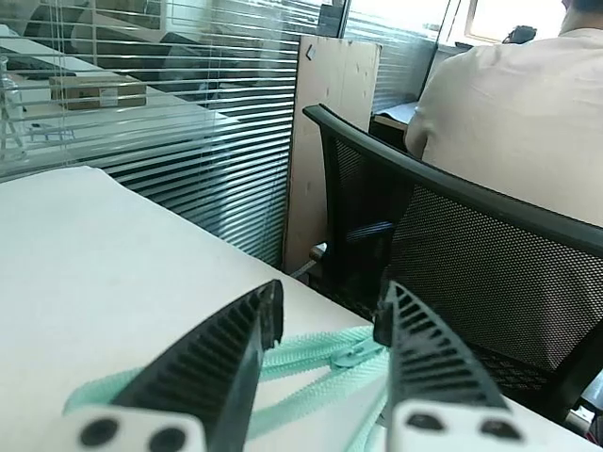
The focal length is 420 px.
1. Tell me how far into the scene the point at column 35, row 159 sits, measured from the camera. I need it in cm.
68
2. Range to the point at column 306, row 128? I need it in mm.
1177
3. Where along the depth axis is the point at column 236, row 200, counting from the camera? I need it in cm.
115
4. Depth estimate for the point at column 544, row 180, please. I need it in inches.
26
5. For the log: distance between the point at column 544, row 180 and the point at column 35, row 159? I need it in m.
0.80
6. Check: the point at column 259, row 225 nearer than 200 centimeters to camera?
yes
